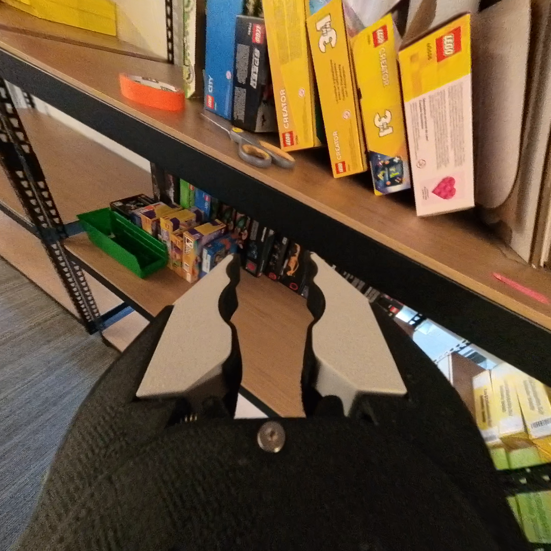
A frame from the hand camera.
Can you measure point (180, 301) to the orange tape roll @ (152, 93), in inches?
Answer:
16.8 in.
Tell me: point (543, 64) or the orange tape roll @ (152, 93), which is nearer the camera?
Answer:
Point (543, 64).
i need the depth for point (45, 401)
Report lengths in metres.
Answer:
0.989 m.
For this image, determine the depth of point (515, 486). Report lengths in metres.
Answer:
0.320 m.
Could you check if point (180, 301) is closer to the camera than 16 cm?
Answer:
Yes.
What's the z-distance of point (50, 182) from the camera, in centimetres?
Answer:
99.9 cm.
